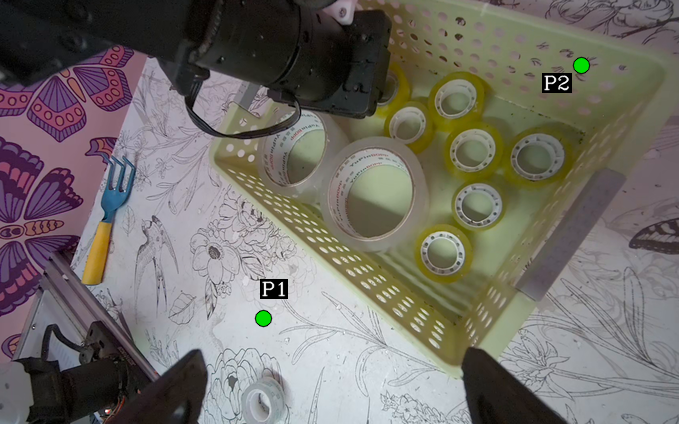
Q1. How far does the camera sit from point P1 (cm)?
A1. 32.4 cm

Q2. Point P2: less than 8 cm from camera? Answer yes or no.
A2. no

